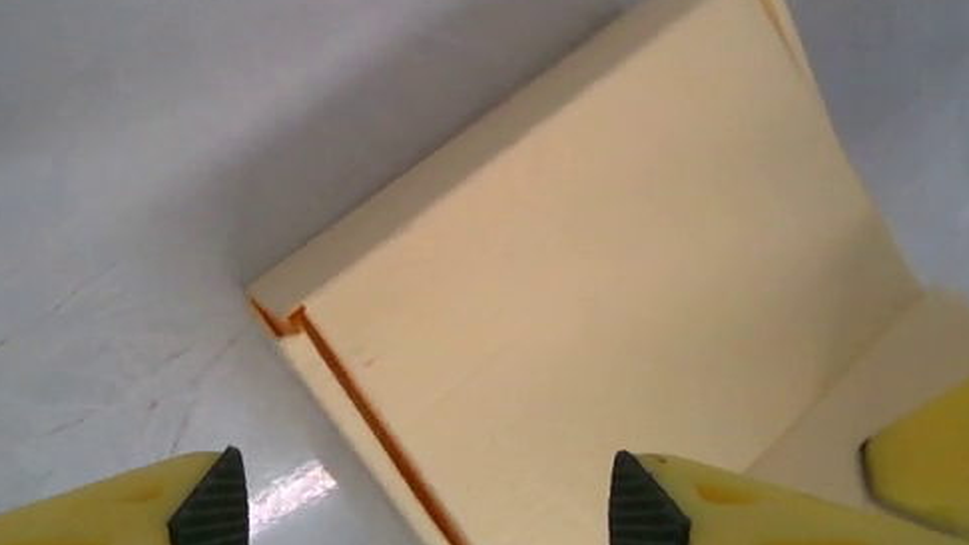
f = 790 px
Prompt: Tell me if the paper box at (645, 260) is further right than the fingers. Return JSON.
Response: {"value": true}

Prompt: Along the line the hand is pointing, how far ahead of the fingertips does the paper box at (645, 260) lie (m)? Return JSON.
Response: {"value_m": 0.09}

